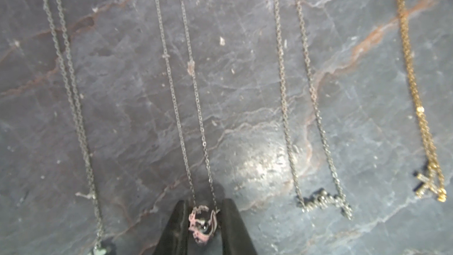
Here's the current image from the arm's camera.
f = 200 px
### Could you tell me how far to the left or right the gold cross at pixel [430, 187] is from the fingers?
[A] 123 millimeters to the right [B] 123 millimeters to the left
[A] 123 millimeters to the right

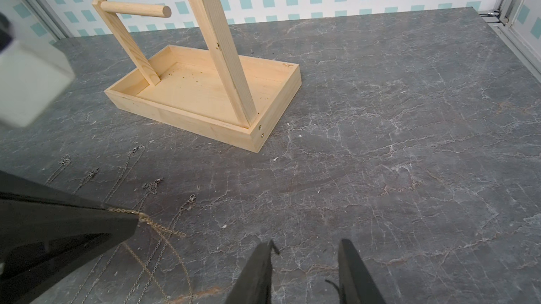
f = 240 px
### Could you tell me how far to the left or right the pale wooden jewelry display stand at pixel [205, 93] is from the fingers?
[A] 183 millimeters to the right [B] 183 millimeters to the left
[B] 183 millimeters to the left

